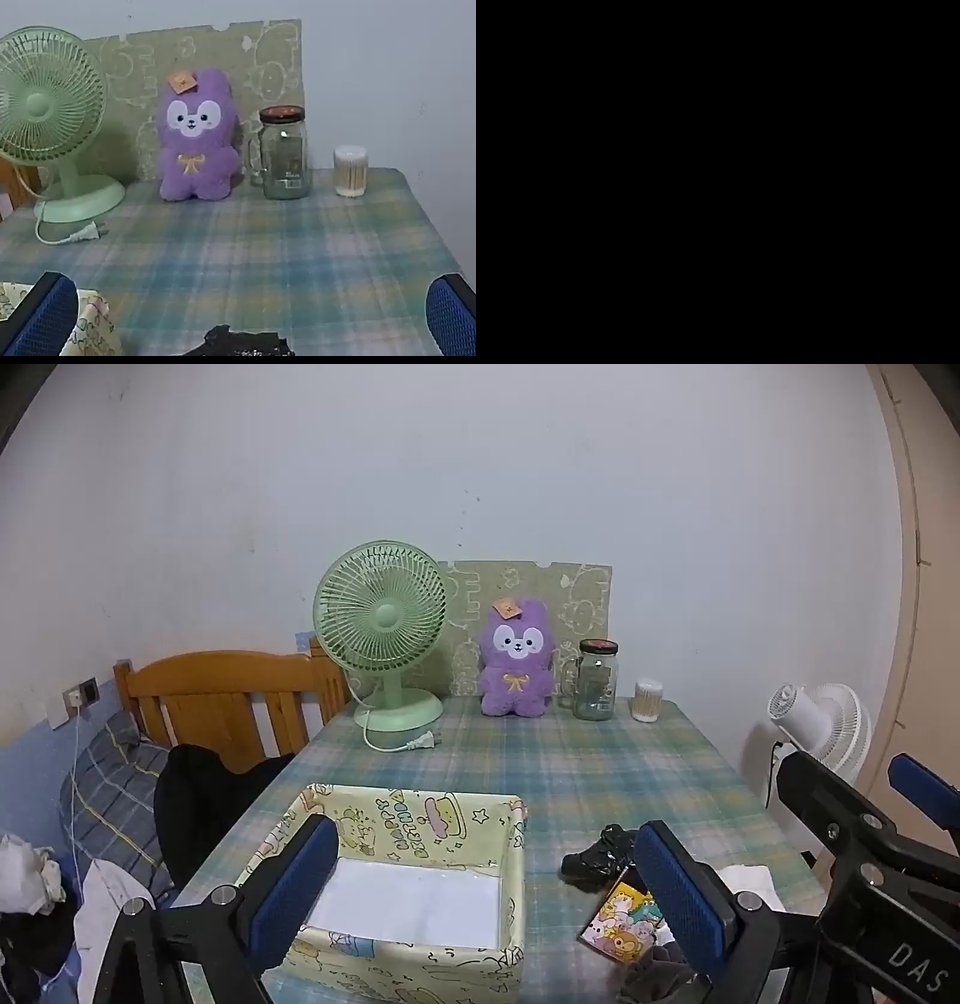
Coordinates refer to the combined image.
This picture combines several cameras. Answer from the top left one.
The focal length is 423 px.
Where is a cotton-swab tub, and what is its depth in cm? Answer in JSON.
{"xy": [349, 172], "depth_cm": 64.9}
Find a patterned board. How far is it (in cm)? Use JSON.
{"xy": [266, 59], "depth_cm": 72.0}
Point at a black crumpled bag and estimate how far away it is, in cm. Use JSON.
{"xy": [231, 353], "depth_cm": 30.3}
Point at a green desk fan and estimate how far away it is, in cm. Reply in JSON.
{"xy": [41, 125], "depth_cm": 55.5}
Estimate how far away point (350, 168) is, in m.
0.645
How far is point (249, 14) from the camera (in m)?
0.694
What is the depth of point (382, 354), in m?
0.340
